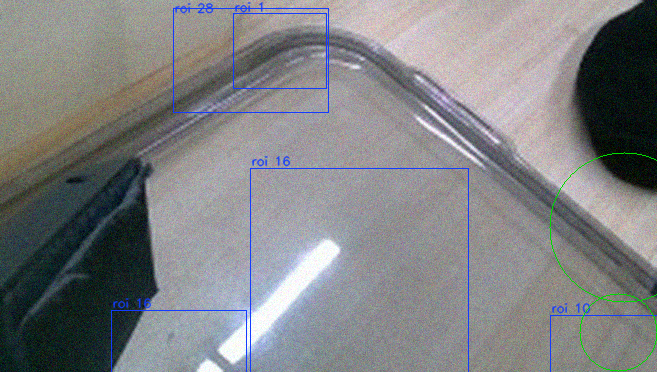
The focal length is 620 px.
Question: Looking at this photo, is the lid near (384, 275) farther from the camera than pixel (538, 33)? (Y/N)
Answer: N

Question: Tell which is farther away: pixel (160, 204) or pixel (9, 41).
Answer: pixel (160, 204)

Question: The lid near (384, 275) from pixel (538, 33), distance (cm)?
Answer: 12

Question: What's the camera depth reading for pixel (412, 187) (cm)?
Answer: 17

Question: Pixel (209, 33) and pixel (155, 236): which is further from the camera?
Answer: pixel (209, 33)

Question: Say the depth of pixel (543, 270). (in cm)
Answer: 17

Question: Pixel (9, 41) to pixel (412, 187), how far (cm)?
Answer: 11

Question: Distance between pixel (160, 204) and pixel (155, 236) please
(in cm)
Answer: 1

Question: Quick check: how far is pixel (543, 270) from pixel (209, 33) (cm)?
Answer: 12

